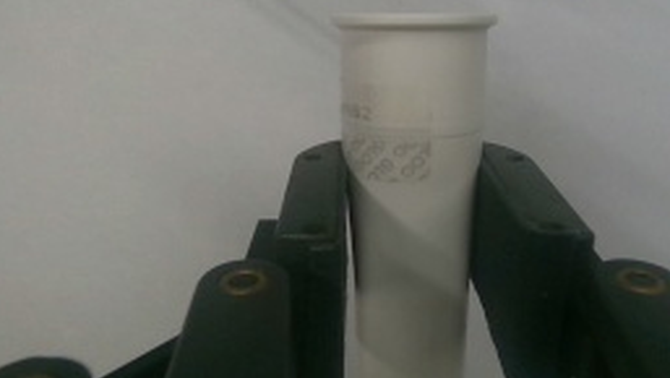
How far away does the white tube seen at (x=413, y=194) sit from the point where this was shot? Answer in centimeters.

Roughly 7.7 centimeters from the viewpoint.

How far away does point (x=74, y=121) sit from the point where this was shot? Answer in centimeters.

Roughly 17.8 centimeters from the viewpoint.

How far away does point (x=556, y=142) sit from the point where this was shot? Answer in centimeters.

Roughly 17.0 centimeters from the viewpoint.

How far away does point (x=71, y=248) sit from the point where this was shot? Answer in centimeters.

Roughly 17.1 centimeters from the viewpoint.

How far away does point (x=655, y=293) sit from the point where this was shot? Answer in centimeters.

Roughly 6.6 centimeters from the viewpoint.

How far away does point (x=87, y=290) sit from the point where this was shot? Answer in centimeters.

Roughly 16.8 centimeters from the viewpoint.

